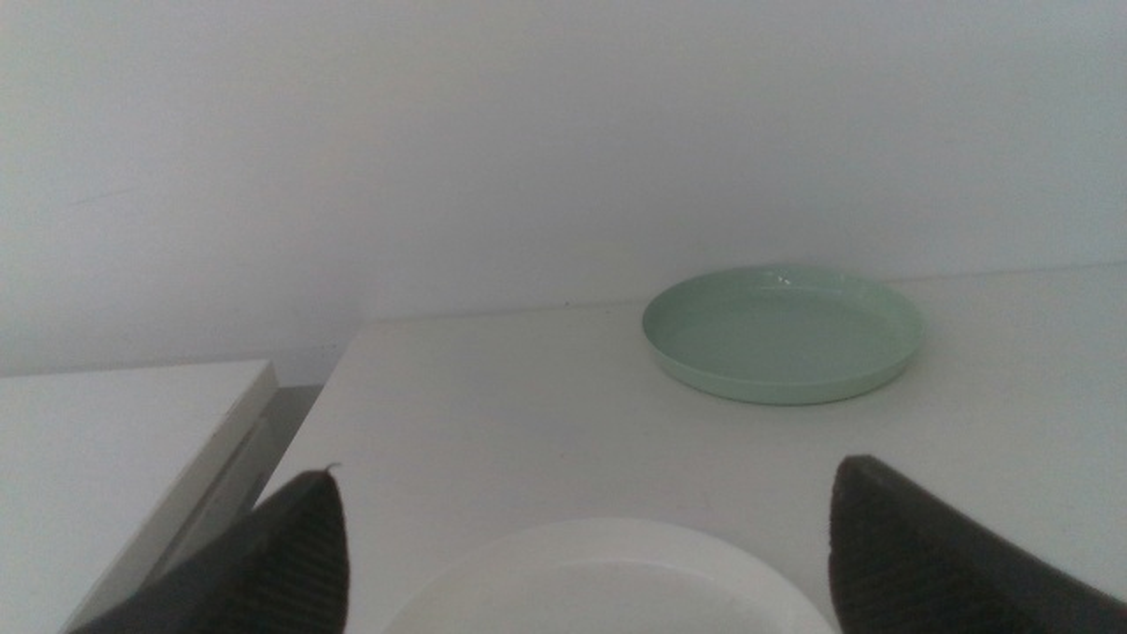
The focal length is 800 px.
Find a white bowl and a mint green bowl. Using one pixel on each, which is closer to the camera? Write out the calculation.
White bowl: at (599, 576), depth ≈ 36.9 cm
Mint green bowl: at (784, 330), depth ≈ 57.2 cm
Compare the depths: 36.9 < 57.2
Answer: white bowl
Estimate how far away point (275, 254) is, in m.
0.64
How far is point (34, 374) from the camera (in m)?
0.69
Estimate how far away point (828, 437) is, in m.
0.45
